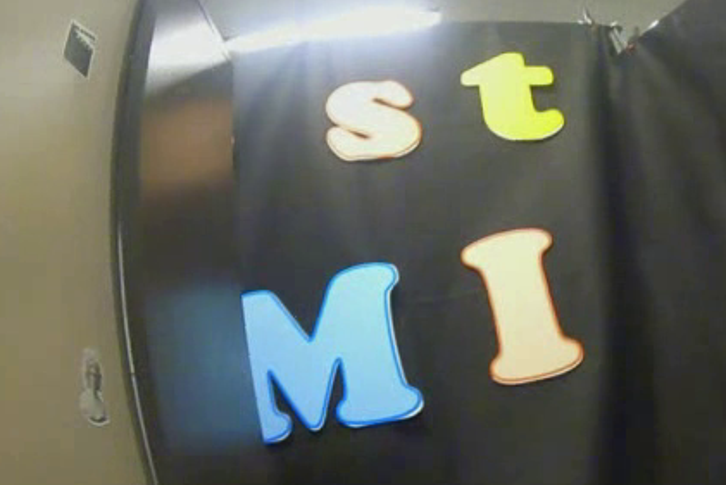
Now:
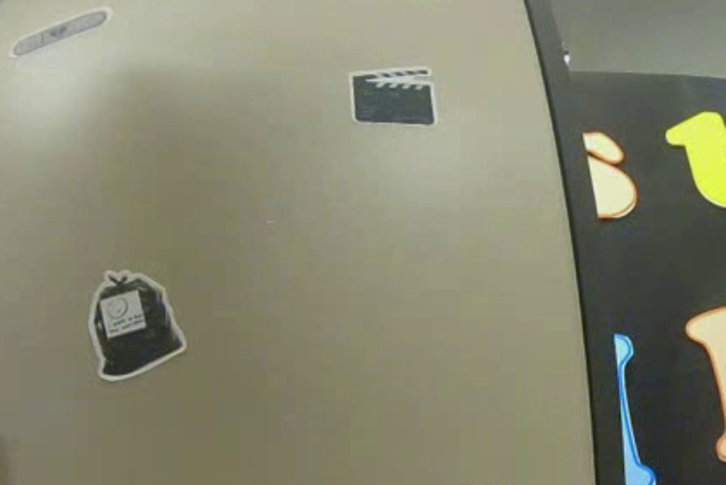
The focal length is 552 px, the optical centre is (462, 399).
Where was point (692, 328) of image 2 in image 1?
[468, 254]
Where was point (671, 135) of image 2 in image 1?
[466, 77]
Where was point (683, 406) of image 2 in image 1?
[455, 329]
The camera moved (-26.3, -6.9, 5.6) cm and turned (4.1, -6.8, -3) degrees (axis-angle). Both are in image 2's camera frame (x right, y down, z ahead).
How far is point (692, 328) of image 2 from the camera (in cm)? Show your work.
Same point in image 1: (468, 254)
Lens distortion: too large to triangulate
Estimated depth: about 84.4 cm
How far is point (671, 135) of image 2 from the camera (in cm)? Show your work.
Same point in image 1: (466, 77)
Lens distortion: too large to triangulate
Estimated depth: about 94.7 cm
